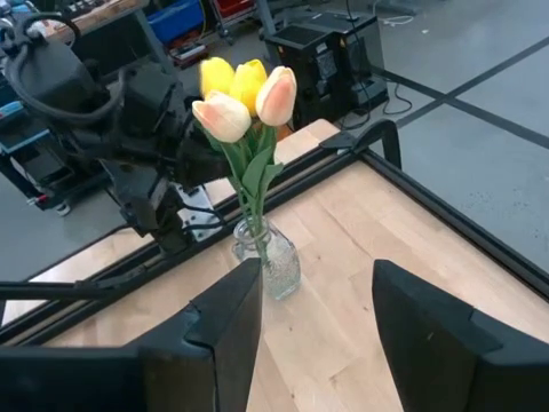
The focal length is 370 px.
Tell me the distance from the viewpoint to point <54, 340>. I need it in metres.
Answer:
0.616 m
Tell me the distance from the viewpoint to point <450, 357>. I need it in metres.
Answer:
0.064 m
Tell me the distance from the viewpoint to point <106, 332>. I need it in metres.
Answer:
0.591 m
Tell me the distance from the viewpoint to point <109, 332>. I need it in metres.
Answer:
0.589 m
